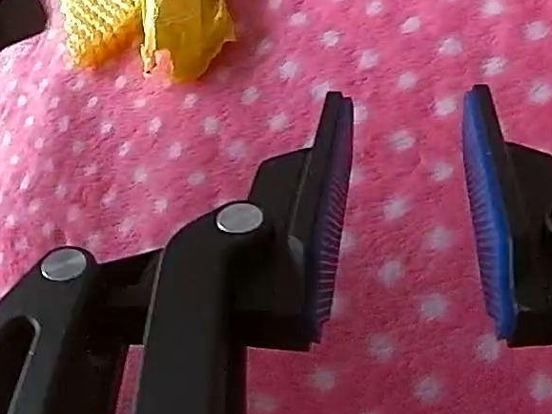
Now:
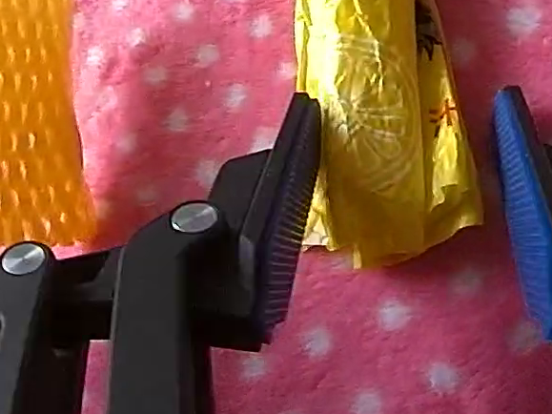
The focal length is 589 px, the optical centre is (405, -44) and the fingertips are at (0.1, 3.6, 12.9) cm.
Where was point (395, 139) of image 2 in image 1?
[188, 31]
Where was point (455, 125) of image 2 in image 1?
[221, 9]
